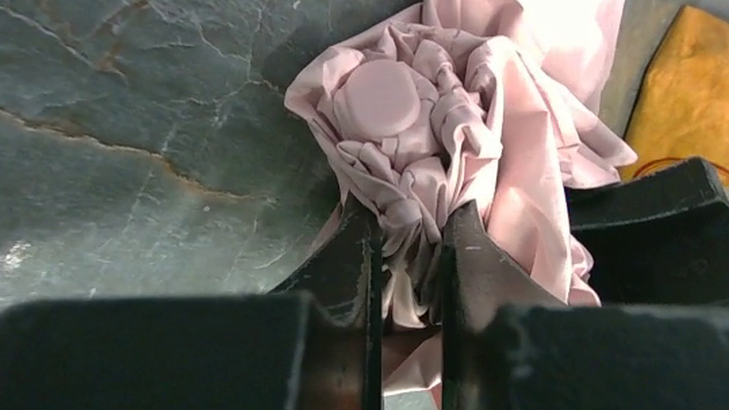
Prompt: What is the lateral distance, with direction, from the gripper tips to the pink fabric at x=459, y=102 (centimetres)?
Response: Right: 1 centimeter

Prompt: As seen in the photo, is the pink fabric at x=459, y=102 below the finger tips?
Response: No

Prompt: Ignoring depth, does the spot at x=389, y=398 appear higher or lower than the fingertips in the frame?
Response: Lower

